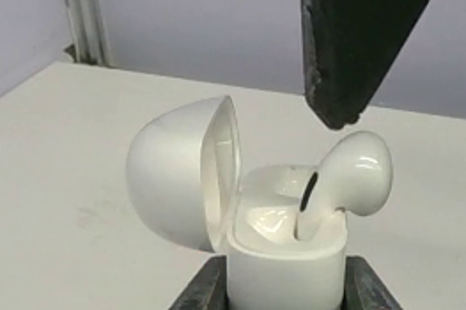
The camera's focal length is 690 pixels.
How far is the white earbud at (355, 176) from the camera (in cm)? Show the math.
Actual size ≈ 1.8 cm
Opposite edges: (301, 199), (391, 161)
Size in the image = √((391 - 301)² + (199 - 161)²) = 98 px
Depth = focal length × actual size / size in the image = 690 × 1.8 / 98 = 12.7 cm
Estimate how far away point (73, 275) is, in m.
0.56
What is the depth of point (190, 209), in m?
0.11
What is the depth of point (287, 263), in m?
0.11
